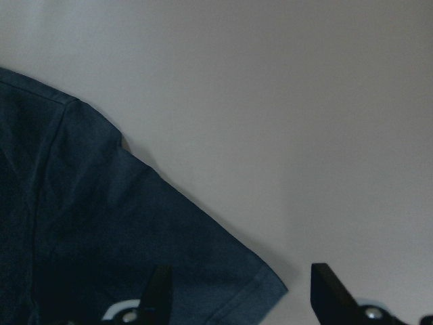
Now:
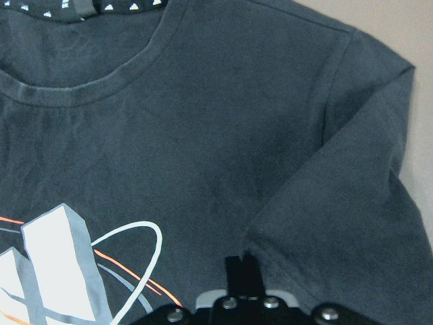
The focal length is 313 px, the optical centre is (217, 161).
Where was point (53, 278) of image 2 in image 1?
out of view
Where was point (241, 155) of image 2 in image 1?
out of view
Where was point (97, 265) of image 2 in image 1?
out of view
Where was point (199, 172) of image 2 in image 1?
out of view
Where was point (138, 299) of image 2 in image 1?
out of view
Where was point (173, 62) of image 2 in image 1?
out of view
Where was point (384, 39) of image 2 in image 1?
[98, 113]
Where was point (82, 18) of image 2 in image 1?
out of view
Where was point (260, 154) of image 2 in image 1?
out of view
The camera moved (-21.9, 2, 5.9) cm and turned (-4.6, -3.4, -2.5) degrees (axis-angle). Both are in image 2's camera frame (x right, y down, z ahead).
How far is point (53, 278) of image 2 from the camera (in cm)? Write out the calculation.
In image 1: out of view, so can't triangulate
Depth ≈ 22.3 cm
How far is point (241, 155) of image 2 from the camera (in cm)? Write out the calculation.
In image 1: out of view, so can't triangulate
Depth ≈ 23.0 cm
